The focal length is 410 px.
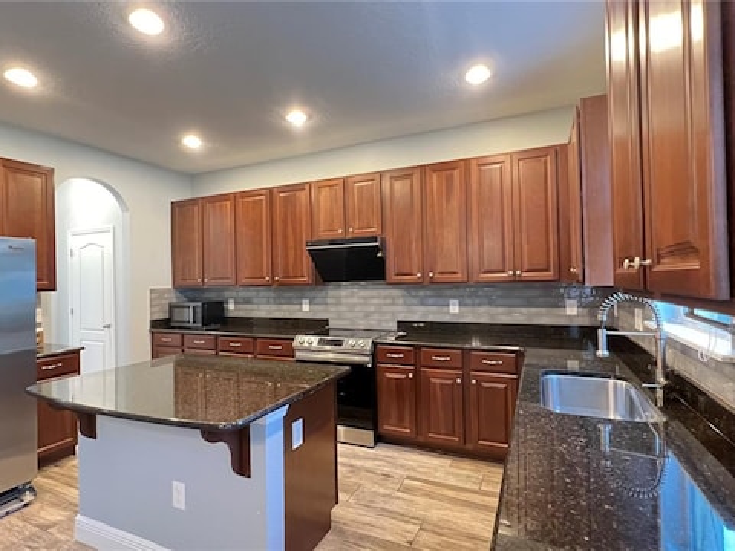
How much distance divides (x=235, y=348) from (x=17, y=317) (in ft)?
5.79

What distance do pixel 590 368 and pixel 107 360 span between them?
15.8 ft

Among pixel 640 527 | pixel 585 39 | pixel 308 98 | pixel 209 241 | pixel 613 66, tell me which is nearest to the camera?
pixel 640 527

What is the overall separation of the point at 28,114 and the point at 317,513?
3503 mm

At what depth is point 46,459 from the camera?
3058 mm

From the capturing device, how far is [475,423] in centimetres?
311

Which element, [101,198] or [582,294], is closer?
[582,294]

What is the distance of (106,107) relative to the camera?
3003 millimetres

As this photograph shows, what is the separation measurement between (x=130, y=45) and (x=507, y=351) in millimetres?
3032

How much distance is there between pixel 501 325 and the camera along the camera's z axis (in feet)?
11.8

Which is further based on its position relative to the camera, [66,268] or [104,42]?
[66,268]

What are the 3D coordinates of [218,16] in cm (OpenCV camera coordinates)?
(-73, -127, 201)

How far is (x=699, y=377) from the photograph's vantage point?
1.49m

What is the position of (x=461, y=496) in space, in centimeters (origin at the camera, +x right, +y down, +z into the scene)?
(59, 140, 264)

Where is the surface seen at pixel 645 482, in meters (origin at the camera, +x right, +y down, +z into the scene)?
(0.67, 0.50, 1.03)

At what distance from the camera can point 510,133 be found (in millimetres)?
3523

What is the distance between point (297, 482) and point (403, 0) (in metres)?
2.34

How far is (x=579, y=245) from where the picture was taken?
2451 millimetres

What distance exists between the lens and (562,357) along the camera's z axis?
8.41ft

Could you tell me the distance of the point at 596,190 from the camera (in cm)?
227

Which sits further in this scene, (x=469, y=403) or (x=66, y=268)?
(x=66, y=268)

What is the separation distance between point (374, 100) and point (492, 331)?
2.12m

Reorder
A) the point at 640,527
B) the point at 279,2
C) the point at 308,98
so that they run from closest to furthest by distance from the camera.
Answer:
the point at 640,527 < the point at 279,2 < the point at 308,98
